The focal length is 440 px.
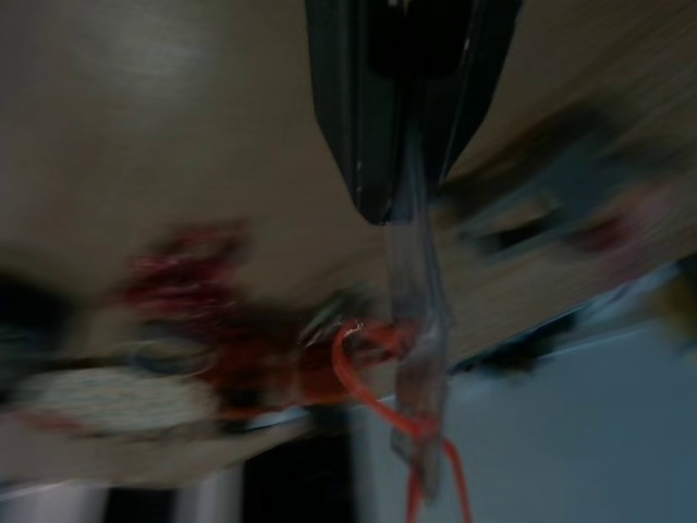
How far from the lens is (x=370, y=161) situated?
0.257ft

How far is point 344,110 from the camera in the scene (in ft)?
0.231

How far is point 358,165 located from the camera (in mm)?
79

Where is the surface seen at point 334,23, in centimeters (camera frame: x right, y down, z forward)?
(-0.2, -3.5, 6.5)

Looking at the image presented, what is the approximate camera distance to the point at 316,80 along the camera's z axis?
0.072 meters

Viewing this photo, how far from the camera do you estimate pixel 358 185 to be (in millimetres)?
84

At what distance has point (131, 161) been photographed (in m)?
0.213

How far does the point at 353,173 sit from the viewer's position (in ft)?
0.264

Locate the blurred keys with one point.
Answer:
(419,360)

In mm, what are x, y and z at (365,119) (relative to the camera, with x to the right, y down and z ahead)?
(3, -22, 71)

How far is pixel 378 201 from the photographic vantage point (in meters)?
0.089
